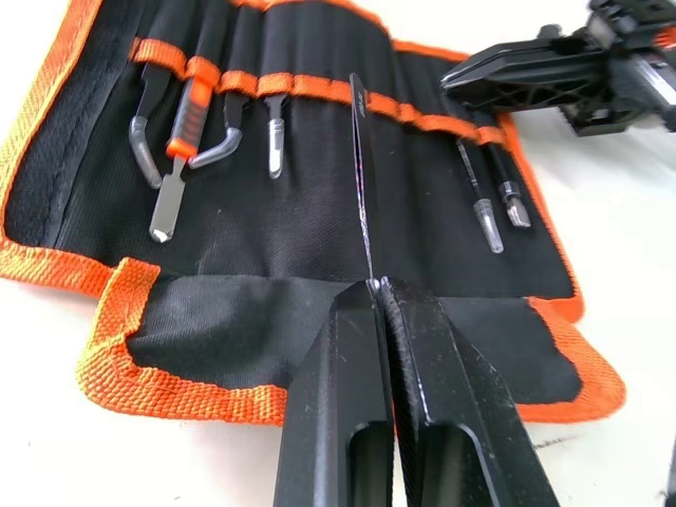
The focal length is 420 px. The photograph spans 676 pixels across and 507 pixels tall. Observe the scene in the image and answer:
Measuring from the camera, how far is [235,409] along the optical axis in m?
0.091

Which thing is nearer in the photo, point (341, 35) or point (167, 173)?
point (167, 173)

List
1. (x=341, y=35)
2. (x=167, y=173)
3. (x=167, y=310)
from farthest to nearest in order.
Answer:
(x=341, y=35), (x=167, y=173), (x=167, y=310)

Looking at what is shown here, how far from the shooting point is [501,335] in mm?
141

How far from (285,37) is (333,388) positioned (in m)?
0.164

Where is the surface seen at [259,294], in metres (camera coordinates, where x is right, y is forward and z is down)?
(-0.022, 0.115, 0.011)

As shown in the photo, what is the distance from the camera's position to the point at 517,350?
0.136 m

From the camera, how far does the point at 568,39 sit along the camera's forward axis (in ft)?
0.642

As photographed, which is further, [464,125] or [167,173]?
[464,125]

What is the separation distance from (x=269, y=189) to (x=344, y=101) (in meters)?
0.054

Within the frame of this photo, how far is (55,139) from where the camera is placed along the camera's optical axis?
118 mm

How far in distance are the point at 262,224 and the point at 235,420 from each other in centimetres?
6.3

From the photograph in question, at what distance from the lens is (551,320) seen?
0.482 feet

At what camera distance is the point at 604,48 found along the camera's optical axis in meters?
0.189

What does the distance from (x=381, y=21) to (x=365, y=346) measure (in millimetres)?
198

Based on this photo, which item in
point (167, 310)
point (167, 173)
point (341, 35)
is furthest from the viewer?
point (341, 35)

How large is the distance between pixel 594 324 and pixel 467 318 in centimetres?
6.4

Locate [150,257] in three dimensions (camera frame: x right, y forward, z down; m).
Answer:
(-0.052, 0.115, 0.001)

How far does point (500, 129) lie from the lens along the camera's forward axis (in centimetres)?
20.7

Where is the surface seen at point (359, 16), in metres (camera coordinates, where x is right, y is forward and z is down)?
(0.011, 0.205, -0.118)

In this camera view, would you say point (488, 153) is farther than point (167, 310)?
Yes

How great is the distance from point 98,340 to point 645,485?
172mm

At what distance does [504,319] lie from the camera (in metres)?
0.146
